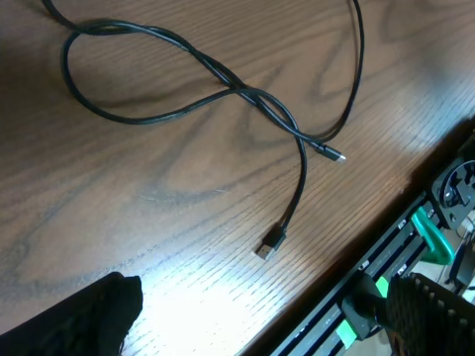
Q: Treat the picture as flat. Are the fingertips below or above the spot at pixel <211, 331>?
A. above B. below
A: A. above
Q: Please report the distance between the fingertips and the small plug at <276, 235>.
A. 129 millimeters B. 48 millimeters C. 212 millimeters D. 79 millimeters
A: C. 212 millimeters
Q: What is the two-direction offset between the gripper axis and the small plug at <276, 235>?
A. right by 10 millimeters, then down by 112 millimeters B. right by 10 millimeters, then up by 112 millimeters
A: A. right by 10 millimeters, then down by 112 millimeters
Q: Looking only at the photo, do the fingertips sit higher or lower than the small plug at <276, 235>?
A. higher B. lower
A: B. lower
